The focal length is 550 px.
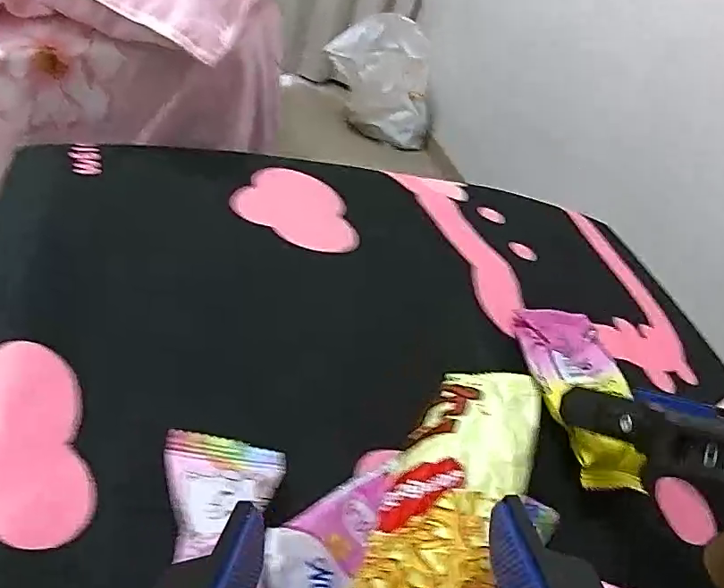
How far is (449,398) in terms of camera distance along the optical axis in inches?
8.03

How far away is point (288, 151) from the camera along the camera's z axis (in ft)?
5.205

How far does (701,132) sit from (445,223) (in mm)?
711

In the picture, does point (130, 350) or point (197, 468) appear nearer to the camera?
point (197, 468)

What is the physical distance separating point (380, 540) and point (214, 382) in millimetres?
102

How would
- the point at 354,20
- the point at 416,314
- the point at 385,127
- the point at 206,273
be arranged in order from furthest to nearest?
the point at 354,20
the point at 385,127
the point at 416,314
the point at 206,273

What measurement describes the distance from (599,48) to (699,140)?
0.370 metres

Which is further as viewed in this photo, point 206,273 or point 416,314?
point 416,314

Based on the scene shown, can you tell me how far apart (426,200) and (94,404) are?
28.4cm

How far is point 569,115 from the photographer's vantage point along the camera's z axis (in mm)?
1159

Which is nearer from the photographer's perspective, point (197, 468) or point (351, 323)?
point (197, 468)

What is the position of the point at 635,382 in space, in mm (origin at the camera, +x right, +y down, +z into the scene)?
(174, 52, 317)

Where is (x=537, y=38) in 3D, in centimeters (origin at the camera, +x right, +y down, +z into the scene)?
(44.4, -68.1, 127.6)

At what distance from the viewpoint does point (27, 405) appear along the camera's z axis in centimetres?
16.9

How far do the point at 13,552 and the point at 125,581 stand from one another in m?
0.037

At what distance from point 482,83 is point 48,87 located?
4.680 ft

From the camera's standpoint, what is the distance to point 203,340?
227 mm

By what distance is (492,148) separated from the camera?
1.477 metres

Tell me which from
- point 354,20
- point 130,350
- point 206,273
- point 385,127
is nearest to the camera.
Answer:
point 130,350

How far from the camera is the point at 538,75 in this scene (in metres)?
1.274

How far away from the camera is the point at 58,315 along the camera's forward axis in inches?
8.19

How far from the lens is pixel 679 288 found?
84.9 centimetres

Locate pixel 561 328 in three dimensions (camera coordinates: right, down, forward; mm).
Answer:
(115, 17, 303)
